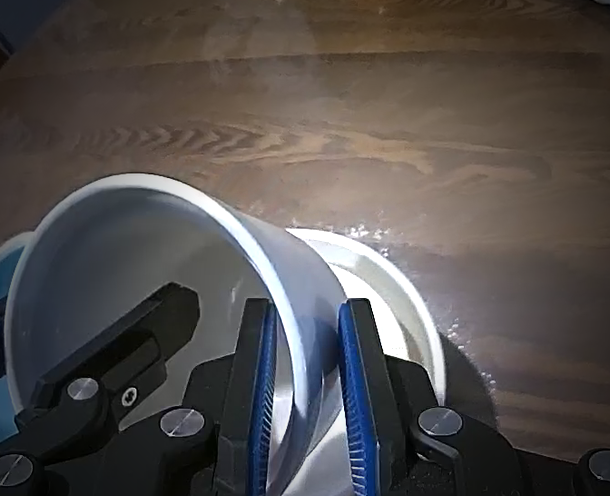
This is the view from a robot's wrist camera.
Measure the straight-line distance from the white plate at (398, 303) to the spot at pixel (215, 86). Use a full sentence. The 3D distance between the white plate at (398, 303) and the spot at pixel (215, 86) comes to 260 mm.
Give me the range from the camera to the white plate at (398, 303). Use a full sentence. From the lens, the white plate at (398, 303) is about 216 mm away.
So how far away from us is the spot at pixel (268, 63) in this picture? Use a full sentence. The distance from the camera to the spot at pixel (268, 63) is 401 mm.
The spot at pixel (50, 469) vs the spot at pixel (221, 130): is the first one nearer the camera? yes
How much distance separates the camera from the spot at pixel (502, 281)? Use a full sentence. In this image, the depth of the spot at pixel (502, 281) is roughly 261 mm.
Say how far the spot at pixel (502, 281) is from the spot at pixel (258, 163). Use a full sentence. The segment joining the spot at pixel (502, 281) and the spot at pixel (258, 163) has a length of 171 mm.
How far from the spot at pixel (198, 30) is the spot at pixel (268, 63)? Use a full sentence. The estimated distance from the spot at pixel (198, 30) to the spot at pixel (268, 63) is 102 mm.
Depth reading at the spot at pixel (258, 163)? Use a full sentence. From the look of it, the spot at pixel (258, 163) is 352 mm from the camera.
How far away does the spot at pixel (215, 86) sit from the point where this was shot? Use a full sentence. Relative to the camera, the spot at pixel (215, 86) sits at a depth of 407 mm.
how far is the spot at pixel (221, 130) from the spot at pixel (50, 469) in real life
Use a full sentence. Measured in 3D, the distance from the spot at pixel (50, 469) to the spot at pixel (221, 130) is 327 mm.
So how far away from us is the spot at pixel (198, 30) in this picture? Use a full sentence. The depth of the spot at pixel (198, 30) is 458 mm.
